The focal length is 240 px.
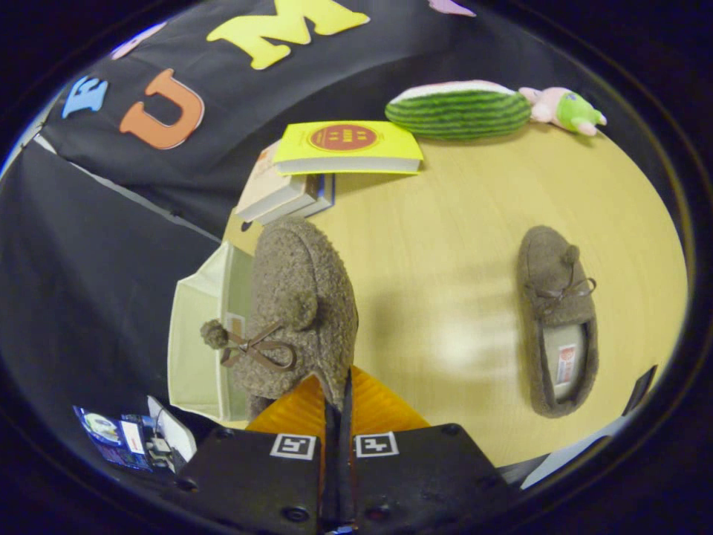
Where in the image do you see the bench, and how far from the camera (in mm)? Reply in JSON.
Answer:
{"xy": [446, 245], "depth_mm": 328}

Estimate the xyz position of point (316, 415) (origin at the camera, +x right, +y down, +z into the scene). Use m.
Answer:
(-0.016, 0.074, 0.087)

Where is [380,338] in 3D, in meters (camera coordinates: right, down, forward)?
(0.034, 0.111, 0.320)

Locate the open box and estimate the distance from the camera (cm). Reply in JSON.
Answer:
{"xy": [199, 342], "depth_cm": 36.6}

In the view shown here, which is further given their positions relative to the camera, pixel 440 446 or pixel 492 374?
pixel 492 374

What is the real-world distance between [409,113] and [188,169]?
75.8 centimetres

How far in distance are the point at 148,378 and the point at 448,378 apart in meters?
1.19

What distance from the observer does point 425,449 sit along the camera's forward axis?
0.06 m

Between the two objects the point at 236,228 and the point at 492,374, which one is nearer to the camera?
the point at 492,374

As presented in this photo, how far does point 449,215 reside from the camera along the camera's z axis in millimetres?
347

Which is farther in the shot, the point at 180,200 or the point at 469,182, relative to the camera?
the point at 180,200

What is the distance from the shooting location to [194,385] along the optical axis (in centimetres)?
30.8

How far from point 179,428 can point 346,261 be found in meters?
0.93

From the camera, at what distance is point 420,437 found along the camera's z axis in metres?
0.06

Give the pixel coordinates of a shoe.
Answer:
(299, 312)

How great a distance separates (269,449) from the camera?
0.05m

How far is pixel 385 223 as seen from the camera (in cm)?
40.4

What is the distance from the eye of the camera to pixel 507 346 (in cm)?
22.7

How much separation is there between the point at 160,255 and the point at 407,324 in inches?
40.83

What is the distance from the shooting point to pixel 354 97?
1.637 ft
